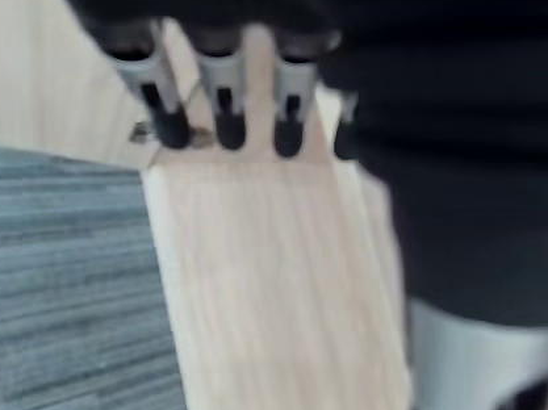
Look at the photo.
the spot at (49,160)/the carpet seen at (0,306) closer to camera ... The carpet seen at (0,306)
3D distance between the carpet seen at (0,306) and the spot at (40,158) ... 21.4 centimetres
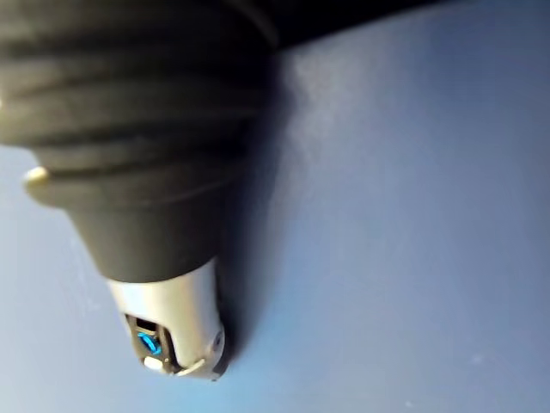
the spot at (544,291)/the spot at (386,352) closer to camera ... The spot at (544,291)
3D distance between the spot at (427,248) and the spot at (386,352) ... 5.0 centimetres
